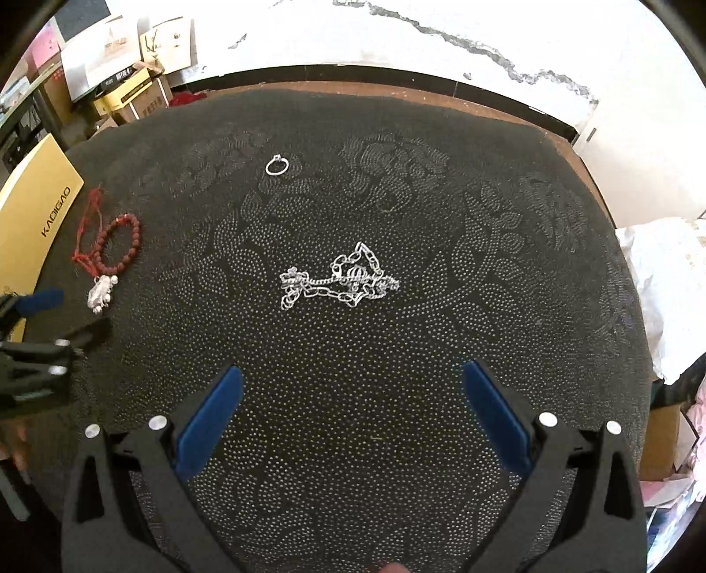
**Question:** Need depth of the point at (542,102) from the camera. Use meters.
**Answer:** 0.927 meters

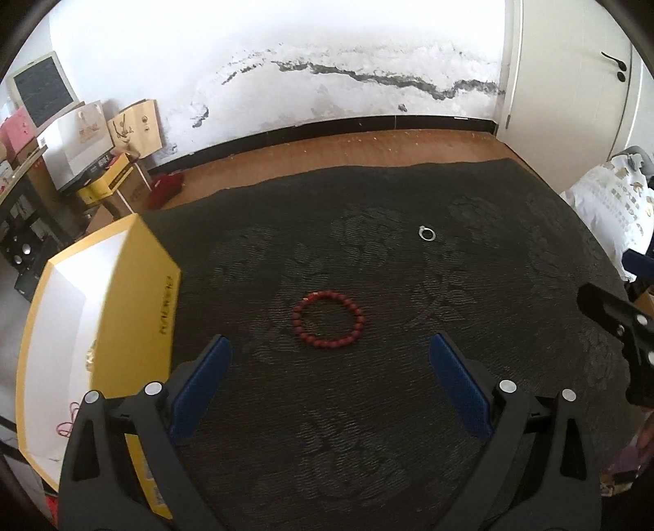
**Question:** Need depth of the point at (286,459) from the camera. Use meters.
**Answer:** 0.160 meters

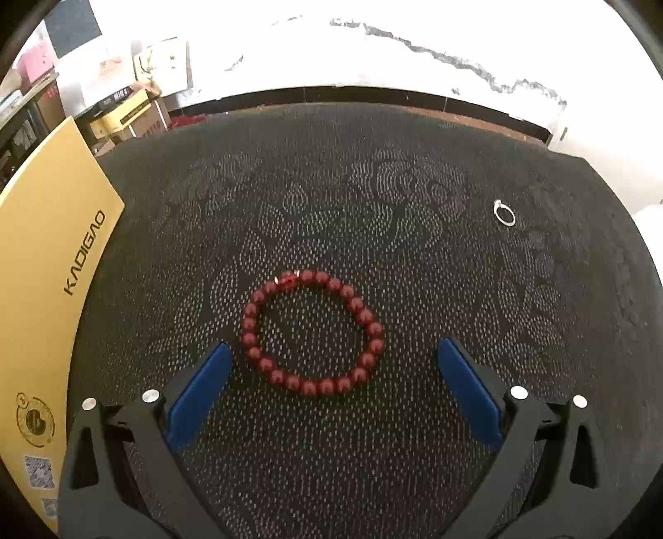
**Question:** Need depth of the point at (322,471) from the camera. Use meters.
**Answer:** 0.083 meters

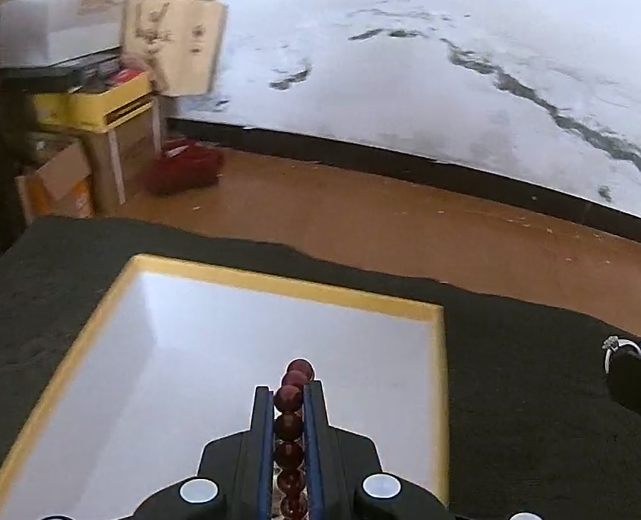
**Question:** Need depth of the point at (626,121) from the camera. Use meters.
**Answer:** 1.330 meters

